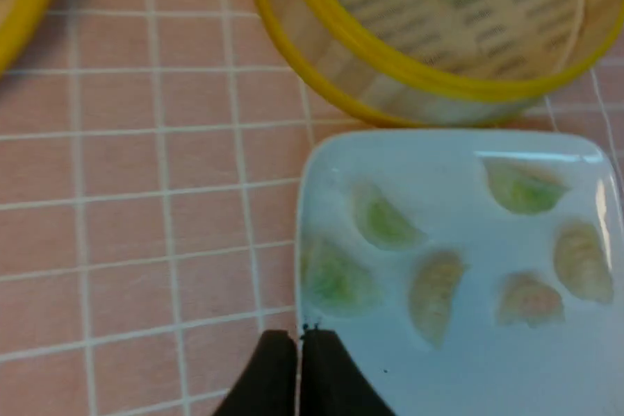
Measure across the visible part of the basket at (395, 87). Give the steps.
Real span ≈ 21.9 cm
Edges: (275, 44), (612, 44)
Span in pixels = 612 - 275 = 337 px
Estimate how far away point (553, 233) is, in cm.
43.6
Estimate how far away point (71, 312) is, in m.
0.341
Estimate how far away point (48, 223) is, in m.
0.350
